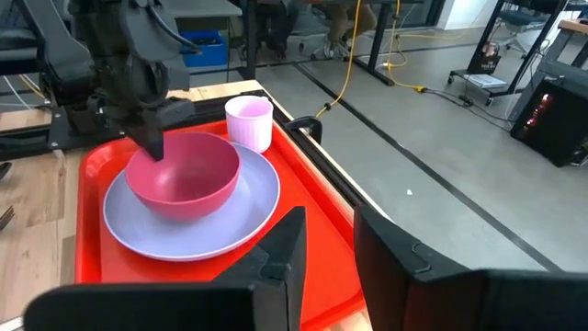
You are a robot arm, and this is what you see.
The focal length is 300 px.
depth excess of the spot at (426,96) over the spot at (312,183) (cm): 272
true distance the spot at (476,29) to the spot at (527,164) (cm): 399
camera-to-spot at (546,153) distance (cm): 246
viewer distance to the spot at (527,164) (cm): 236
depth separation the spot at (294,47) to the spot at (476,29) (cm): 110
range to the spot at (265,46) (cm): 391
